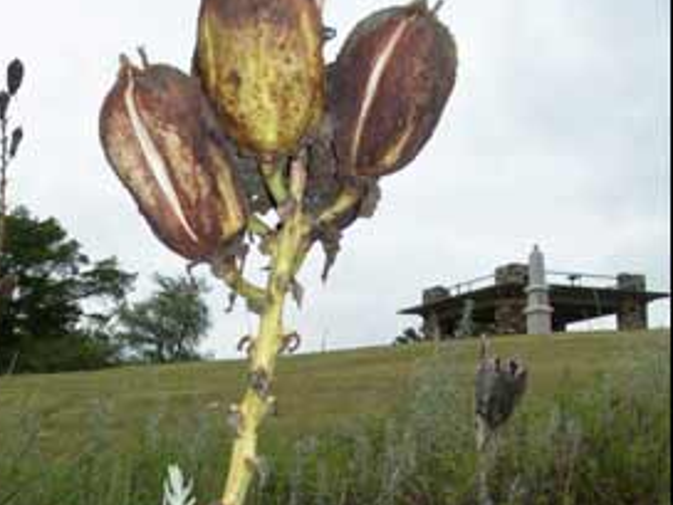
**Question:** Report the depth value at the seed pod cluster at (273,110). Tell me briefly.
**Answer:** Looks like 0.536 m.

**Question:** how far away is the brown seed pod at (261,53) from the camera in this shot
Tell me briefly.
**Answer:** The camera is 0.532 m from the brown seed pod at (261,53).

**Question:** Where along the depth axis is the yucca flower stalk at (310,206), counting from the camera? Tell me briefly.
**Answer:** The depth is 0.561 m.

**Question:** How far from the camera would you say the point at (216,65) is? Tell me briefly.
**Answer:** About 0.539 m.

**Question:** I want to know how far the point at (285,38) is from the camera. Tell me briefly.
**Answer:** The point at (285,38) sits about 0.531 m away.

